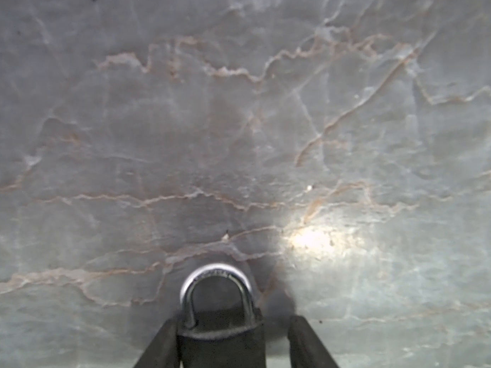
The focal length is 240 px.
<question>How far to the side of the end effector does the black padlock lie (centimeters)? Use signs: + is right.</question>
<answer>-0.3</answer>
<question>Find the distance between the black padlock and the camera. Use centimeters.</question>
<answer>8.2</answer>
